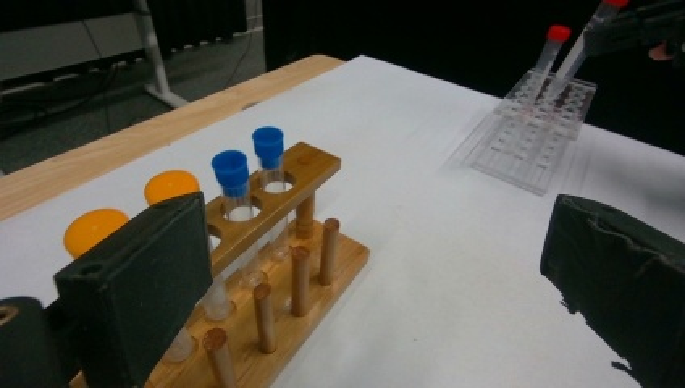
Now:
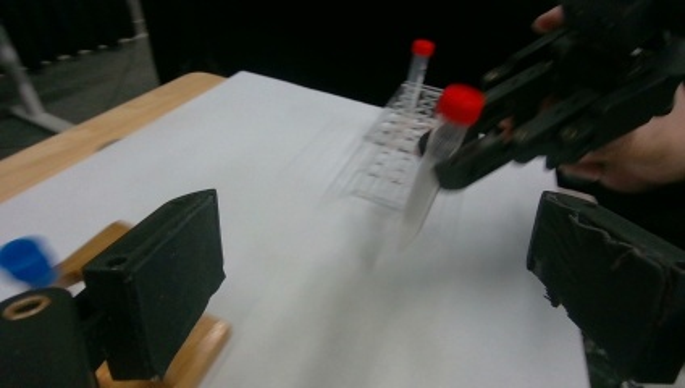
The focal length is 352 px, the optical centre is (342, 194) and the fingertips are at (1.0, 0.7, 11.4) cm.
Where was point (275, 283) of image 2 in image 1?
[403, 227]
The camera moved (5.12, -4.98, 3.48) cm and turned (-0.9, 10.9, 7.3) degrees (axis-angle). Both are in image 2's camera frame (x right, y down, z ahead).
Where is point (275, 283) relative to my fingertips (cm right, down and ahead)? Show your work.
Match in image 1: (403, 227)
Lens distortion: small
With the camera's turn undone = (403, 227) rotated by (0.9, -10.9, -7.3) degrees = (339, 217)
Shift in y = 217 - 283 = -66 px
Pixels from centre = 217 - 194 = 23 px
Depth = (focal length * move down - pixels from centre * move ahead) / shift = (352 * (-4.98) - 23 * 3.48) / (-66) = (-1752.96 - 80.04) / (-66) = -1833 / (-66) = 27.8 cm
Right of the camera = (x - centre x) * depth / focal length = (275 - 342) * 27.8 / 352 = -5.3 cm
Down from the camera = (y - centre y) * depth / focal length = (283 - 194) * 27.8 / 352 = 7.0 cm
Offset = (right, down, depth) - fingertips = (-5.3, 7.0, 27.8) - (1.0, 0.7, 11.4) = (-6.3, 6.3, 16.4) cm
Would closing now pinch that exact spot? no
